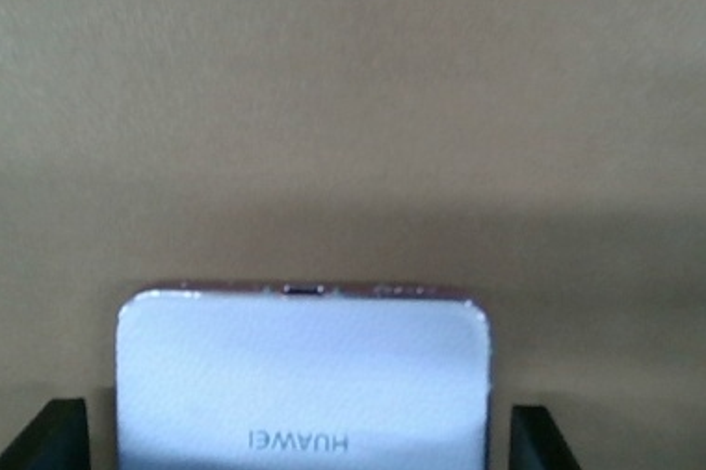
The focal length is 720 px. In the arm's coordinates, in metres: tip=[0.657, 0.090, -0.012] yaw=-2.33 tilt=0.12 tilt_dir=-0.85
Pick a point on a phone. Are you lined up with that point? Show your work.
Phone: at (298, 353)
Spot straight below the gripper: (306, 422)
Gap right in the image ≈ 0.001 m
Gap up in the image ≈ 0.023 m
Image right, in the arm's axes = (cos(yaw), sin(yaw)) = (cos(-2.33), sin(-2.33)) = (-0.688, -0.725)
Image up, in the arm's axes = (-sin(yaw), cos(yaw)) = (0.725, -0.688)
Move = gap right * image right + gap up * image up = 0.001 * (-0.688, -0.725) + 0.023 * (0.725, -0.688) = (0.016, -0.017) m
New position = tip + move = (0.657, 0.090) + (0.016, -0.017) = (0.673, 0.073) m
Distance to move = sqrt(0.016^2 + (-0.017)^2) = 0.023 m
Lined up (within 0.02 m)? 0.023 >= 0.02, so no
